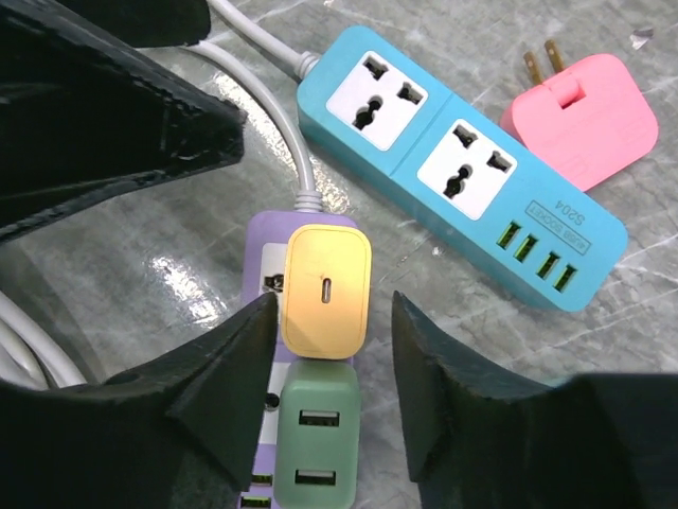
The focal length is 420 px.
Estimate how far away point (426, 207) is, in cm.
18.1
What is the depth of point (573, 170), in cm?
19.9
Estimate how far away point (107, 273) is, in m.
0.20
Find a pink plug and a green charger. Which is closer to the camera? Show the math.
Pink plug: at (583, 117), depth: about 20.1 cm
Green charger: at (316, 429), depth: about 12.8 cm
Depths: 12.8 < 20.1
Closer: green charger
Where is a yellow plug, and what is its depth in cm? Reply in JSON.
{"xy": [326, 288], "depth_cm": 13.4}
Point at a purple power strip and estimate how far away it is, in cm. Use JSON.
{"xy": [262, 235], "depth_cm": 17.5}
